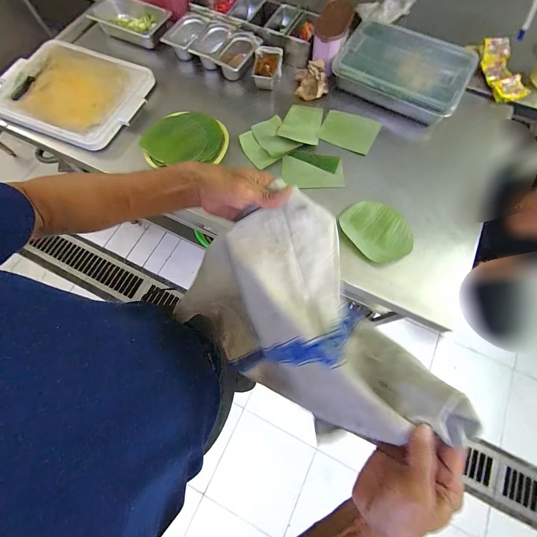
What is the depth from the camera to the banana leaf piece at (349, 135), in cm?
81.5
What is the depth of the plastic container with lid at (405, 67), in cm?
83.7
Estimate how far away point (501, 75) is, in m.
0.815
